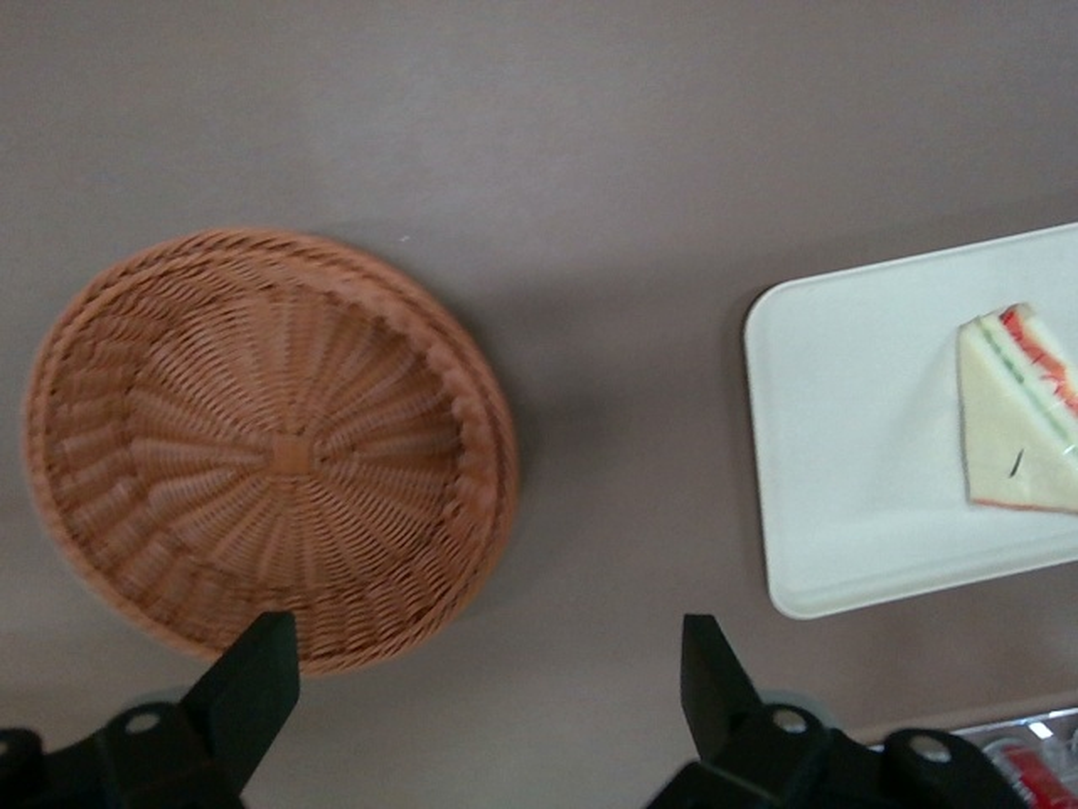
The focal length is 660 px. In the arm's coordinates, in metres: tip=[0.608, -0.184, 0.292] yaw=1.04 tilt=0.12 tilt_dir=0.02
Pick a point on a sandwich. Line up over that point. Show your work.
Sandwich: pixel (1018, 413)
Where the gripper would land: (495, 398)
Error right in the picture ≈ 0.340 m
Error up in the picture ≈ -0.024 m
Picture right, in the arm's axes = (cos(yaw), sin(yaw)) = (cos(1.04), sin(1.04)) = (0.506, 0.862)
Picture up, in the arm's axes = (-sin(yaw), cos(yaw)) = (-0.862, 0.506)
Move = error right × picture right + error up × picture up = 0.340 × (0.506, 0.862) + (-0.024) × (-0.862, 0.506) = (0.193, 0.281) m
Goal = tip + move = (0.608, -0.184) + (0.193, 0.281) = (0.801, 0.097) m
Length of the move = √(0.193² + 0.281²) = 0.341 m
Lined up already (within 0.02 m)? 0.341 ≥ 0.02, so no
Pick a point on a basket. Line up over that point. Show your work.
Basket: pixel (272, 449)
Where the gripper would land: (495, 398)
Error right in the picture ≈ -0.149 m
Error up in the picture ≈ -0.042 m
Picture right, in the arm's axes = (cos(yaw), sin(yaw)) = (cos(1.04), sin(1.04)) = (0.506, 0.862)
Picture up, in the arm's axes = (-sin(yaw), cos(yaw)) = (-0.862, 0.506)
Move = error right × picture right + error up × picture up = -0.149 × (0.506, 0.862) + (-0.042) × (-0.862, 0.506) = (-0.039, -0.150) m
Goal = tip + move = (0.608, -0.184) + (-0.039, -0.150) = (0.569, -0.334) m
Length of the move = √((-0.039)² + (-0.150)²) = 0.155 m
Lined up already (within 0.02 m)? 0.155 ≥ 0.02, so no
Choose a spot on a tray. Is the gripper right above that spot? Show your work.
Tray: pixel (859, 439)
Where the gripper would land: (495, 398)
Error right in the picture ≈ 0.265 m
Error up in the picture ≈ -0.055 m
Picture right, in the arm's axes = (cos(yaw), sin(yaw)) = (cos(1.04), sin(1.04)) = (0.506, 0.862)
Picture up, in the arm's axes = (-sin(yaw), cos(yaw)) = (-0.862, 0.506)
Move = error right × picture right + error up × picture up = 0.265 × (0.506, 0.862) + (-0.055) × (-0.862, 0.506) = (0.182, 0.201) m
Goal = tip + move = (0.608, -0.184) + (0.182, 0.201) = (0.790, 0.017) m
Length of the move = √(0.182² + 0.201²) = 0.271 m
Lined up (within 0.02 m)? 0.271 ≥ 0.02, so no
